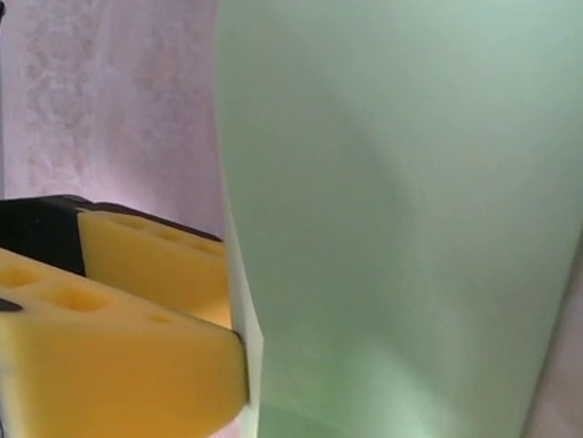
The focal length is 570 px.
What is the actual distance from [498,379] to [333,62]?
0.074 meters

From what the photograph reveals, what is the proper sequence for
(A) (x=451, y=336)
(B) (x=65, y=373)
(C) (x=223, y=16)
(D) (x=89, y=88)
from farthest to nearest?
1. (D) (x=89, y=88)
2. (C) (x=223, y=16)
3. (A) (x=451, y=336)
4. (B) (x=65, y=373)

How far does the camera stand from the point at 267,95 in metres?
0.150

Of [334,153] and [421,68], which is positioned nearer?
[421,68]

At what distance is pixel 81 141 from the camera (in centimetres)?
31.4

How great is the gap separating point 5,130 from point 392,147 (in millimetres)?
555

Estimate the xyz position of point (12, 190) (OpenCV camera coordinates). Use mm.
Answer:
(-267, -26, 544)

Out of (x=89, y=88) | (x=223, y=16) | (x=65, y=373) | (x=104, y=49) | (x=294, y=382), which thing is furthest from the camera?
(x=89, y=88)

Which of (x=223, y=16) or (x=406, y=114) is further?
(x=223, y=16)

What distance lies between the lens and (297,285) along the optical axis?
14.0 cm

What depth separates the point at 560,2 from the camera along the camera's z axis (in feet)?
0.273

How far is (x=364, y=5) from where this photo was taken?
11.8 cm

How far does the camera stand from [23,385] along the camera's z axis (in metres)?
0.077

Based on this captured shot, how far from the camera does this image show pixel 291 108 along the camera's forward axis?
14.1cm

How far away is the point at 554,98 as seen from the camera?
8.4 centimetres

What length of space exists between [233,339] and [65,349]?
2.8 cm

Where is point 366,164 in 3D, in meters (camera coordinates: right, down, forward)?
(0.015, -0.011, 0.118)

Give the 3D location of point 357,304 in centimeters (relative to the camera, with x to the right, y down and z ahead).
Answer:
(1.4, 1.9, 12.1)

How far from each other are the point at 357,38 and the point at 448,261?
51mm

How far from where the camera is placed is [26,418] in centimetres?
7.7

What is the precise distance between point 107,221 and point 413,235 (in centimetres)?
7.9

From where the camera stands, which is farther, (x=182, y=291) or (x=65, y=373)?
(x=182, y=291)
